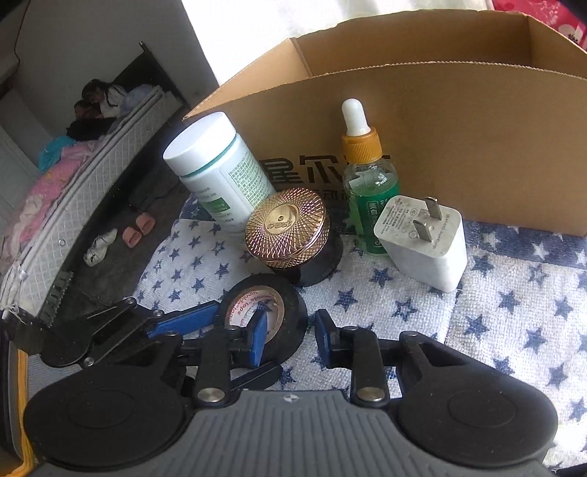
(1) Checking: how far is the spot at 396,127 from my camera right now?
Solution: Depth: 12.5 cm.
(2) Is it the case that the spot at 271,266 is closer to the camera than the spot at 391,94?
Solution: no
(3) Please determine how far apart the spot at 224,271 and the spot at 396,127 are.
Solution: Straight line: 17.0 cm.
